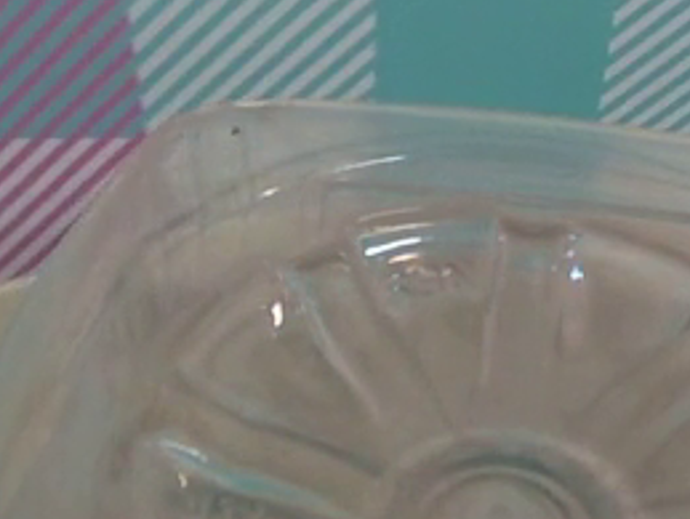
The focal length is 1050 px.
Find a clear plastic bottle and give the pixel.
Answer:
(494, 517)

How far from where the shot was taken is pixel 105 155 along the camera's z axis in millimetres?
414

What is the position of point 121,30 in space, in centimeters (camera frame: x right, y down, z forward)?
(-7.9, -8.2, 37.7)

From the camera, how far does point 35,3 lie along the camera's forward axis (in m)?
0.370

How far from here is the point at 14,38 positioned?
1.244 feet

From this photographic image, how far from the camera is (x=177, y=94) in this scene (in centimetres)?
39.5

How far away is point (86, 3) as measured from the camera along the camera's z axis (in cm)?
36.9

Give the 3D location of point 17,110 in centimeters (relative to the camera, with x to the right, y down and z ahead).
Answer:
(-12.2, -5.6, 40.0)

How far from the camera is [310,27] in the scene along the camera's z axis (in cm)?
37.5

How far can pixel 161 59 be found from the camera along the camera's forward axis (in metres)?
0.385

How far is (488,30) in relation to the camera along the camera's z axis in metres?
0.375
